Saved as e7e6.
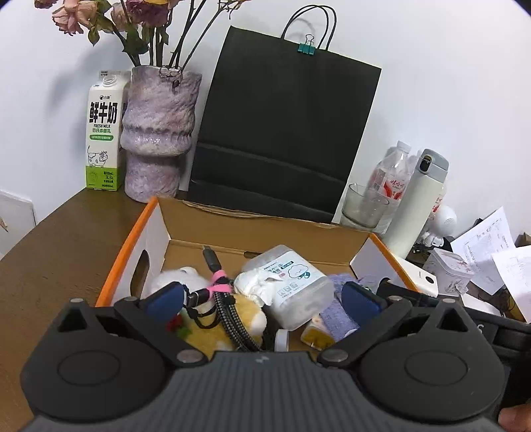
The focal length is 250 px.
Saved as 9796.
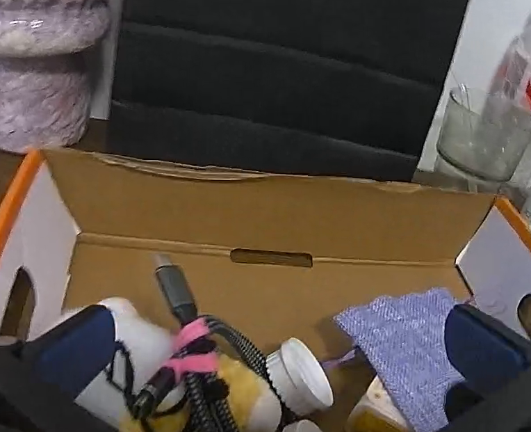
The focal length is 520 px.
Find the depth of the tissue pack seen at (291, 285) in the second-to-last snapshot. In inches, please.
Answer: Maybe 9.1 inches.
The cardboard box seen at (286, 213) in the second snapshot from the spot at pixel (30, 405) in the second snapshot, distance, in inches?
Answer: My estimate is 11.3 inches.
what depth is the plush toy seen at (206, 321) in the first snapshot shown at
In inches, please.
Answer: That's 7.2 inches.
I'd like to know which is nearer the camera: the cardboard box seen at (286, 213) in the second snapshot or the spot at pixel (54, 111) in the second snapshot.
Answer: The cardboard box seen at (286, 213) in the second snapshot is nearer.
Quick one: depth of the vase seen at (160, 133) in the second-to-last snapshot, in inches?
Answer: I'd say 14.0 inches.
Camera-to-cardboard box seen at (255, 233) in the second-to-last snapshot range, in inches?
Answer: 13.8 inches, roughly.
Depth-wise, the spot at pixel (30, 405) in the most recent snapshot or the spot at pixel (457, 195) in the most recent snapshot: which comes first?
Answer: That's the spot at pixel (30, 405) in the most recent snapshot.
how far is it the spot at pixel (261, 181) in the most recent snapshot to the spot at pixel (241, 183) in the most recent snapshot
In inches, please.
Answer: Close to 0.5 inches.
